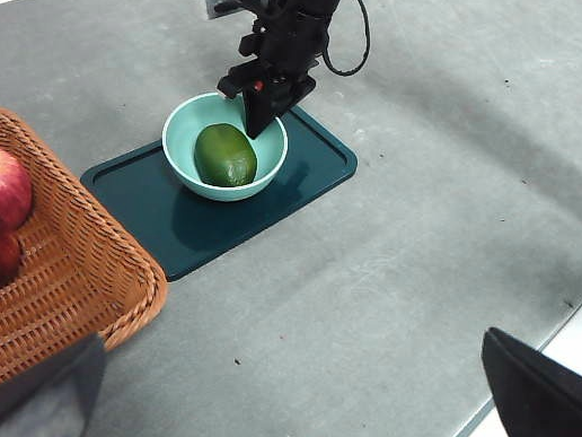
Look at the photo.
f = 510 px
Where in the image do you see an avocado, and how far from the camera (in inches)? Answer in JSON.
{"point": [226, 154], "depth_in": 19.5}
